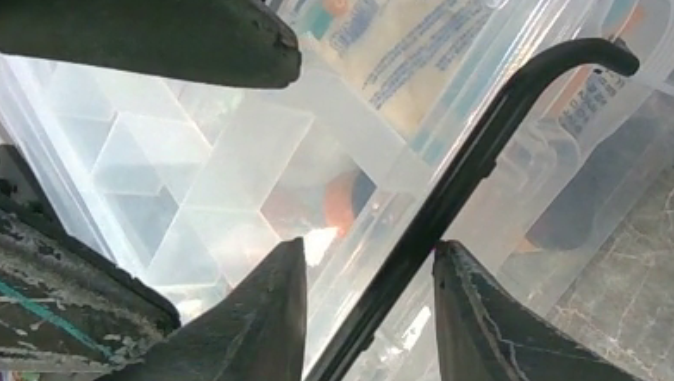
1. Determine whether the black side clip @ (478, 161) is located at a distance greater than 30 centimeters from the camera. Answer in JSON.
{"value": false}
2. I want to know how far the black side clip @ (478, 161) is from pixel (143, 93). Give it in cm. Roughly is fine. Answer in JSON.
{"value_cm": 12}
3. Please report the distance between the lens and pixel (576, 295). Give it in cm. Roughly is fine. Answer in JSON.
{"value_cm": 26}
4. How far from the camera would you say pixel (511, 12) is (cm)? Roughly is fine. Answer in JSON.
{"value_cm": 14}
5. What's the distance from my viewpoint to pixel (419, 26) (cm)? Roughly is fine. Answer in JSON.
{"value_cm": 16}
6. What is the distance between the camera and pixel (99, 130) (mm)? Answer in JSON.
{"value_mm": 245}
